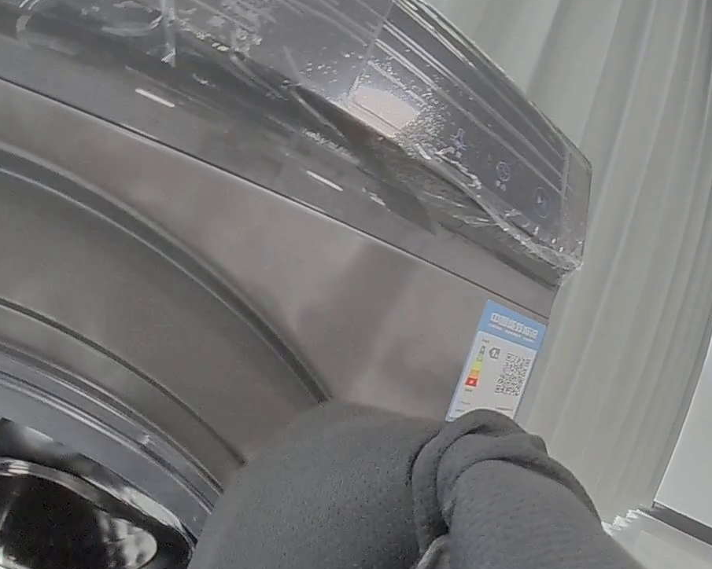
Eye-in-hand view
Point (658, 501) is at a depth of 65.9 inches.
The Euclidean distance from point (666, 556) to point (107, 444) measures 82.3 inches.
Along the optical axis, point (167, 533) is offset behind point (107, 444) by 12.0 inches.
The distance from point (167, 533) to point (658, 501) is 96.2 inches.
